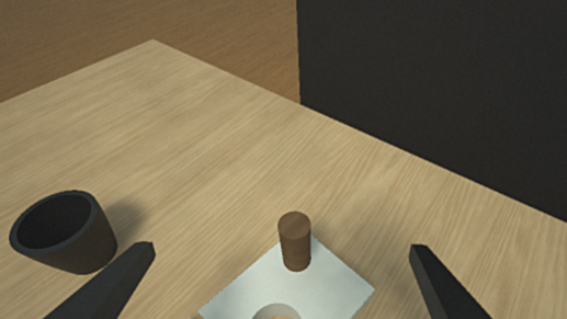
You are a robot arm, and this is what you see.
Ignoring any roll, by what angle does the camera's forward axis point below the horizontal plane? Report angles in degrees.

44°

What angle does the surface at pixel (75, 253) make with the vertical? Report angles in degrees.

8°

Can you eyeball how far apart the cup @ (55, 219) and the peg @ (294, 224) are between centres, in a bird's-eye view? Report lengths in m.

0.15 metres

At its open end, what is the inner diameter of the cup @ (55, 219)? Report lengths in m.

0.04 metres

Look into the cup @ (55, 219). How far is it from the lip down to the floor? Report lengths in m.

0.04 metres

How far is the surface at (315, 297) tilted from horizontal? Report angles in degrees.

0°

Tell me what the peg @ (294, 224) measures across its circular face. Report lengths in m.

0.02 metres

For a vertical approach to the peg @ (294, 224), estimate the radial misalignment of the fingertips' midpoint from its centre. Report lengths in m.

0.03 metres

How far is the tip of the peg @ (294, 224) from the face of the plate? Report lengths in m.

0.04 metres

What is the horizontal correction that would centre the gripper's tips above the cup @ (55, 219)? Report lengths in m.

0.15 metres

